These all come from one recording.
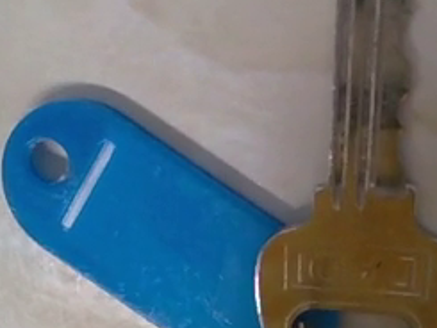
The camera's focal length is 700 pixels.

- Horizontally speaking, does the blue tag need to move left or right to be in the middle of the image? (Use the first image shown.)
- right
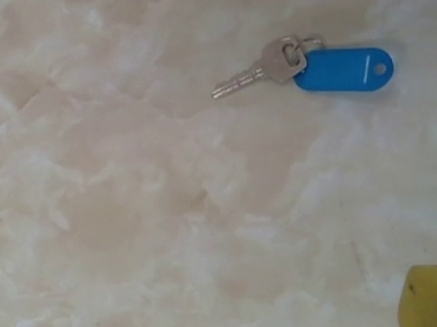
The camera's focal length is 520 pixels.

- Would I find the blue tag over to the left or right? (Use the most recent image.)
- right
